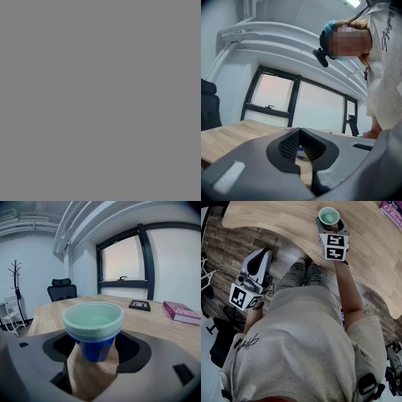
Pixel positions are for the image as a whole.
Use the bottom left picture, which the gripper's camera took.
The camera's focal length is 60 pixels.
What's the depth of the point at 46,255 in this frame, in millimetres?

1015 mm.

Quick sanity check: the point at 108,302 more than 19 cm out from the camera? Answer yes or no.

Yes.

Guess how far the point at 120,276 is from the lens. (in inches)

It's 36.9 in away.

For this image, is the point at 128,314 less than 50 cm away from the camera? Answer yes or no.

Yes.

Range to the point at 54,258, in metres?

The depth is 1.207 m.

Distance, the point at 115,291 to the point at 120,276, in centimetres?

roughly 26.9 cm

